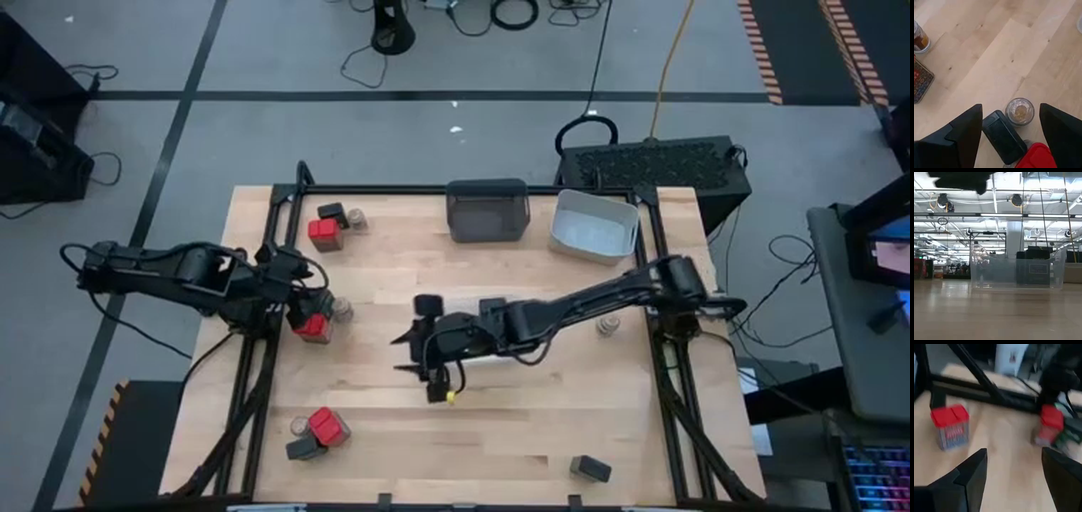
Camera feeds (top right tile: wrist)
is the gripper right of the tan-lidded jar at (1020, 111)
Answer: No.
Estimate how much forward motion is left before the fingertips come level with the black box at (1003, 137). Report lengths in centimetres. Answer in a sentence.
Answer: The along-axis distance from the fingertips to the black box at (1003, 137) works out to 4.2cm.
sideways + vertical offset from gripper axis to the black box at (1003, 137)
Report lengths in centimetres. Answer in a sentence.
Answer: To face the black box at (1003, 137) head-on, the hand should translate 0.1cm to the left and 5.6cm down.
